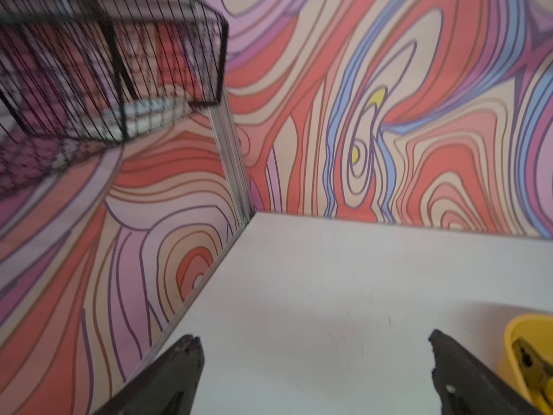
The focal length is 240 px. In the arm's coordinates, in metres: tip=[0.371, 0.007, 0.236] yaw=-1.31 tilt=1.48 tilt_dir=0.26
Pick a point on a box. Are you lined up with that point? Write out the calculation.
Box: pixel (550, 328)
Spot straight below the gripper: below the image
Error right in the image: about 0.257 m
Error up in the image: about 0.109 m
Image right, in the arm's axes = (cos(yaw), sin(yaw)) = (cos(-1.31), sin(-1.31)) = (0.258, -0.966)
Image up, in the arm's axes = (-sin(yaw), cos(yaw)) = (0.966, 0.258)
Move = error right * image right + error up * image up = 0.257 * (0.258, -0.966) + 0.109 * (0.966, 0.258) = (0.172, -0.220) m
Target = tip + move = (0.371, 0.007) + (0.172, -0.220) = (0.543, -0.213) m
Distance to move = sqrt(0.172^2 + (-0.220)^2) = 0.279 m
Lined up (within 0.02 m)? 0.279 >= 0.02, so no
